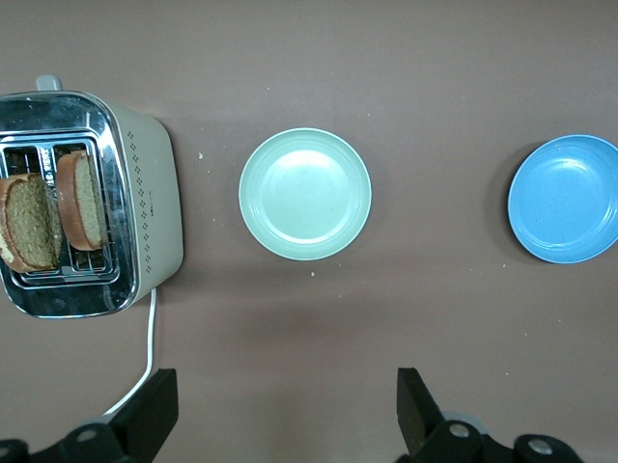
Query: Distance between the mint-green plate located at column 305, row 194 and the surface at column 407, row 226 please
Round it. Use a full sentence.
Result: The Euclidean distance from the mint-green plate located at column 305, row 194 to the surface at column 407, row 226 measures 17 cm.
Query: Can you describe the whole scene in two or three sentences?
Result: A toaster holding two slices of bread sits at the left of a plain greyish-brown surface scattered with a few small crumbs. An empty mint-green plate is near the middle, and an empty blue plate is at the right. Two black gripper fingers reach in from the bottom edge.
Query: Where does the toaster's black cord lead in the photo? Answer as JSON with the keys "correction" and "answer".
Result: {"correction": "The cord is white, not black.", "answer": "It runs from the toaster down toward the dark gripper finger at the lower left."}
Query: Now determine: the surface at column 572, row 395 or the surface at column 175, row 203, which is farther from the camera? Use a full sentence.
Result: When the surface at column 572, row 395 and the surface at column 175, row 203 are compared by camera distance, the farther is the surface at column 572, row 395.
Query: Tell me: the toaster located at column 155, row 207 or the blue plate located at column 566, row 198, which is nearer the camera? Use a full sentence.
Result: Weighing the toaster located at column 155, row 207 against the blue plate located at column 566, row 198 for camera distance, the nearer is the toaster.
